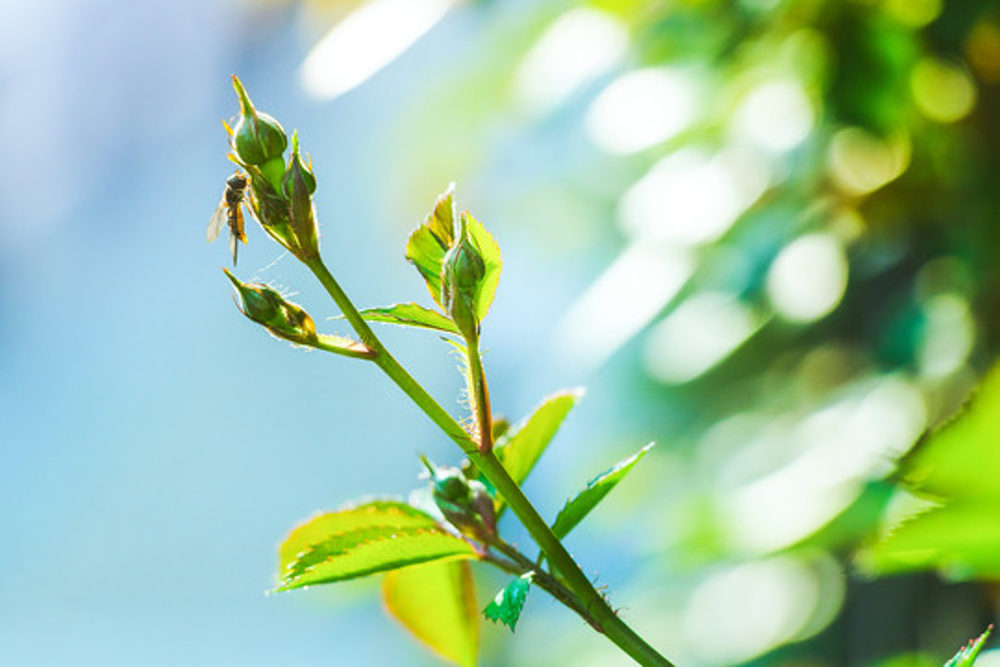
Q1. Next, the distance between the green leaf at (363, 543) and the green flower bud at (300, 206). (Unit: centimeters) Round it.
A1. 4

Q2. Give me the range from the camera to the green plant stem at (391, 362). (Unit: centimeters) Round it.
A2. 15

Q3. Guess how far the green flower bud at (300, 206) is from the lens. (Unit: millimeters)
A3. 154

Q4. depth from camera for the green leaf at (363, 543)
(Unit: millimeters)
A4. 171

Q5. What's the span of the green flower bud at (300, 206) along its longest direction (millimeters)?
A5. 12

